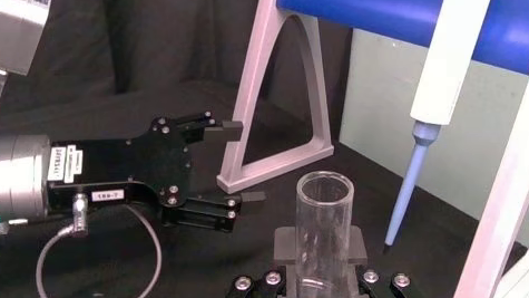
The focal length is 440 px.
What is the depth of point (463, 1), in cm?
27.8
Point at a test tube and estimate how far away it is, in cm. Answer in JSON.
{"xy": [324, 192], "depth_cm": 14.2}
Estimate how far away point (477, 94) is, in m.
0.768
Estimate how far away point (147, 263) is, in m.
0.393
